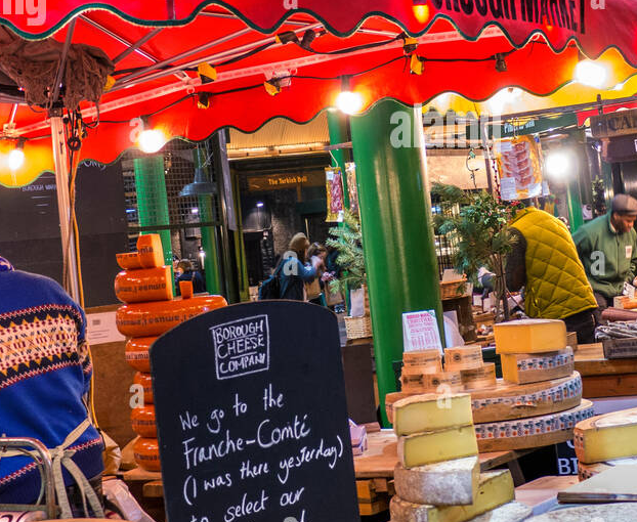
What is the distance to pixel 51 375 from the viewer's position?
3197 millimetres

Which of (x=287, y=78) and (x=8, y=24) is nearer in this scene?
(x=8, y=24)

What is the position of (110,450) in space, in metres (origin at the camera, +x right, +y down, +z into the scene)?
(-0.82, 0.75, 4.46)

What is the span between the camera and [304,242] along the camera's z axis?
1107cm

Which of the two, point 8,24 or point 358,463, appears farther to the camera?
point 358,463

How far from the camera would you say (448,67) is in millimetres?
4561

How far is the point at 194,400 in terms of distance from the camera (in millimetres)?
2095

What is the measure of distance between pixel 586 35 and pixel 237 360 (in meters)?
1.94

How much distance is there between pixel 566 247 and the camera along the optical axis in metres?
6.96

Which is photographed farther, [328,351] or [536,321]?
[536,321]

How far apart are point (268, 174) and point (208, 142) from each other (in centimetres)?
834

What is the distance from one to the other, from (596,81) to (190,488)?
295 cm

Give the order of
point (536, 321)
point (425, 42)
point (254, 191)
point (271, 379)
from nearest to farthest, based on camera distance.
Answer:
1. point (271, 379)
2. point (536, 321)
3. point (425, 42)
4. point (254, 191)

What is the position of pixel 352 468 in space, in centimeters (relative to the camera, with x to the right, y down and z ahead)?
(7, 42, 223)

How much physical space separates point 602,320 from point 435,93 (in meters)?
2.56

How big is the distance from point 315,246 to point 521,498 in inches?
416

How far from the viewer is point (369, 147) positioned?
18.4ft

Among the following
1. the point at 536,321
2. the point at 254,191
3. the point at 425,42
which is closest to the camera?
the point at 536,321

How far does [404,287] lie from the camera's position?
5.63 meters

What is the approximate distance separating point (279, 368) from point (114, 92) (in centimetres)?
272

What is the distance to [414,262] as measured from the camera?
221 inches

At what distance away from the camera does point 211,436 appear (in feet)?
6.91

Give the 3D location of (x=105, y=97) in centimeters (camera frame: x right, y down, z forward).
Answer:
(-91, -71, 471)
